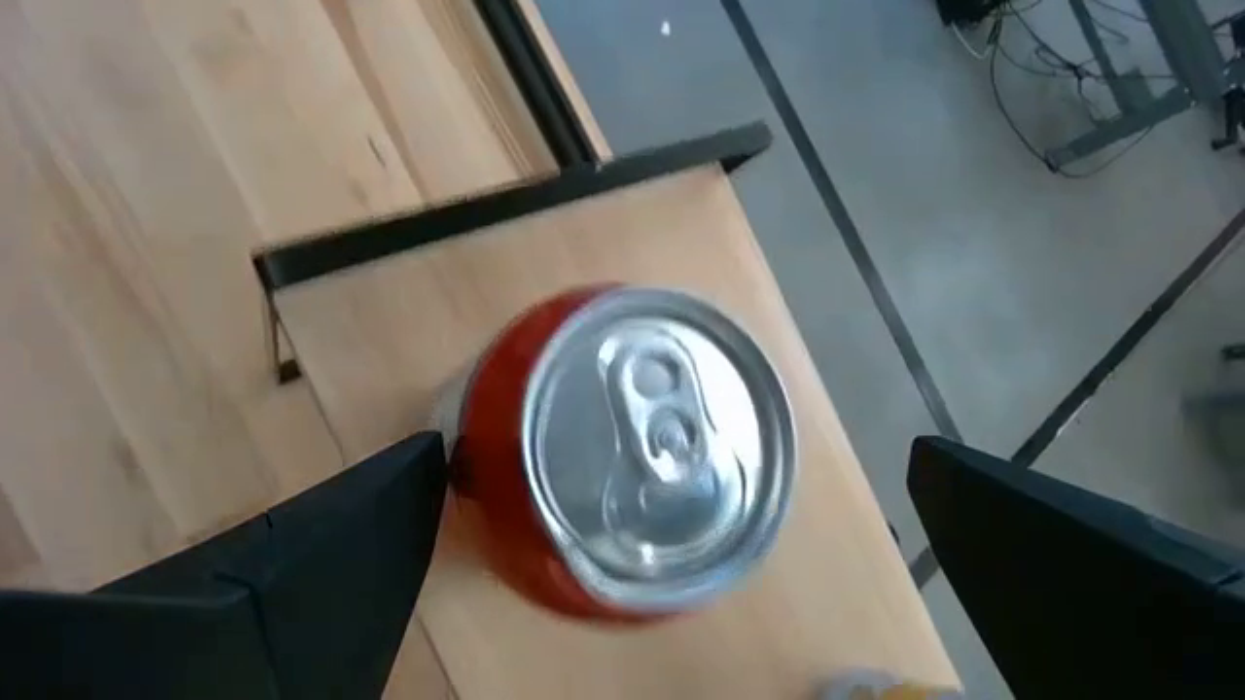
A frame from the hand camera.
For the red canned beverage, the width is 2.4 inches.
